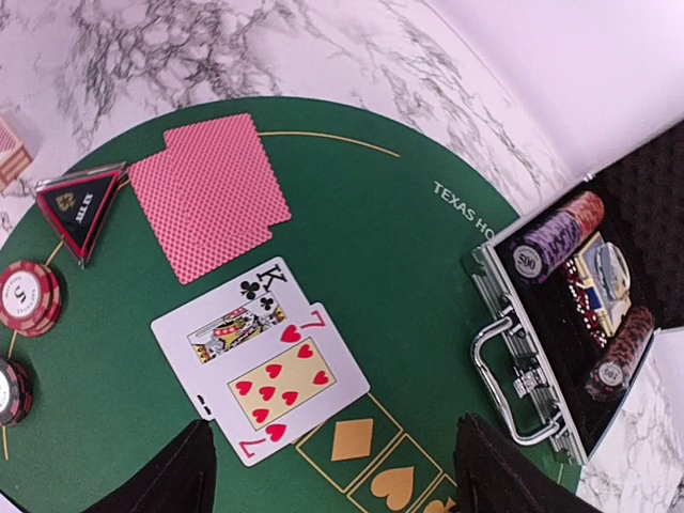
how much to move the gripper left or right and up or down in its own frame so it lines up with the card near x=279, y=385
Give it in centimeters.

3.1 centimeters to the left and 6.6 centimeters down

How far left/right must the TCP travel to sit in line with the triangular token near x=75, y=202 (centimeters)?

15.8 centimeters to the left

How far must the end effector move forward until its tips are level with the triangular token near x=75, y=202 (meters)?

0.120 meters

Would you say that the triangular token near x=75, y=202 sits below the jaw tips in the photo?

no

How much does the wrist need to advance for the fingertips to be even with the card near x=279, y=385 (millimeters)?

84 millimeters

